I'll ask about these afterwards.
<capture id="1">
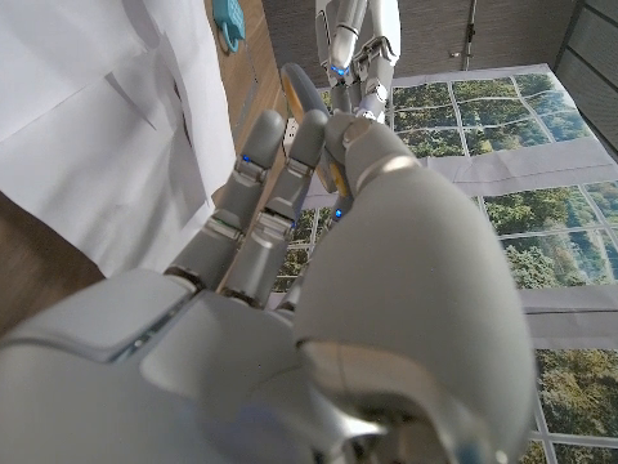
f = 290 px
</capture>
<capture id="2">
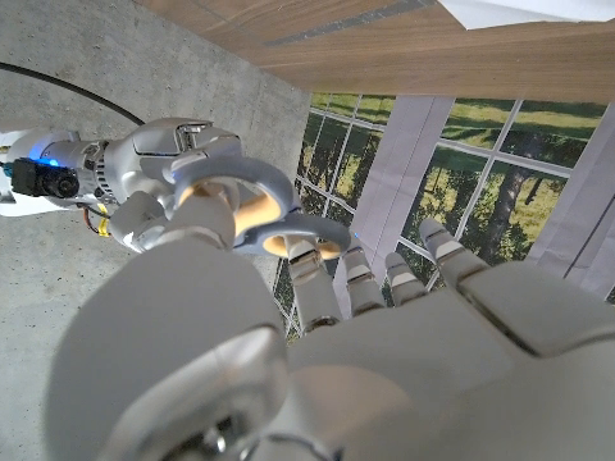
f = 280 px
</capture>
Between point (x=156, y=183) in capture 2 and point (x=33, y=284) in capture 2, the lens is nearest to point (x=156, y=183) in capture 2.
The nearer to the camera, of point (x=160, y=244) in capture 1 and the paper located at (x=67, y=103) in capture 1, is the paper located at (x=67, y=103) in capture 1.
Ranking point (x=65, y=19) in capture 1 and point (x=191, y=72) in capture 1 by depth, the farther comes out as point (x=191, y=72) in capture 1.
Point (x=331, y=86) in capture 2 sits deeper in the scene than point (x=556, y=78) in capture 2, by 42.2 cm.
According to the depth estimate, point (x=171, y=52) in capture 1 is 34.1 cm from the camera.
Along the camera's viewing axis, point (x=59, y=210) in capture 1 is 22.1 cm out.
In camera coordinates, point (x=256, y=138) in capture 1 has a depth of 12.8 cm.
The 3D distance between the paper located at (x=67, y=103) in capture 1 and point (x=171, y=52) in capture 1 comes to 13.8 cm.
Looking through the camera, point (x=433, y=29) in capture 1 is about 177.1 cm away.
